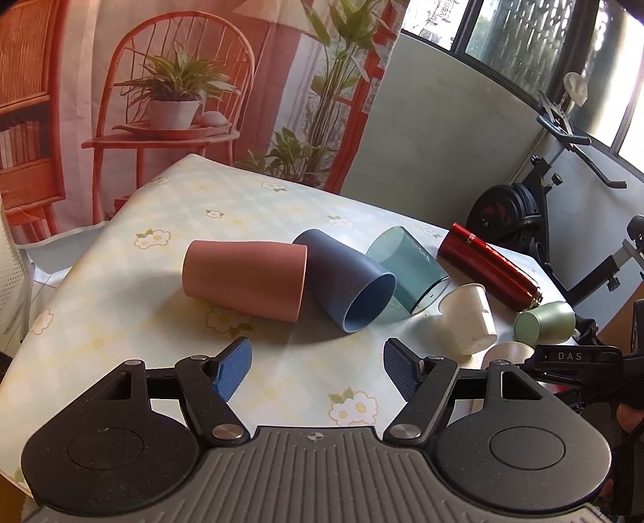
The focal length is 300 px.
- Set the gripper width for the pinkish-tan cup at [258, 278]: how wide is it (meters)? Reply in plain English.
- Side to side, the width of the pinkish-tan cup at [258, 278] is about 0.060m.
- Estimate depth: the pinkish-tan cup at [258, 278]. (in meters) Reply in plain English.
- The depth of the pinkish-tan cup at [258, 278] is 0.244m.
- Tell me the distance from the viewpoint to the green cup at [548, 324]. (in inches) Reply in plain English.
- The range from the camera to the green cup at [548, 324] is 13.1in.
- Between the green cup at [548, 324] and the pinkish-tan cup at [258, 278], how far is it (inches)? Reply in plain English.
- Taking depth into account, the pinkish-tan cup at [258, 278] and the green cup at [548, 324] are 15.7in apart.
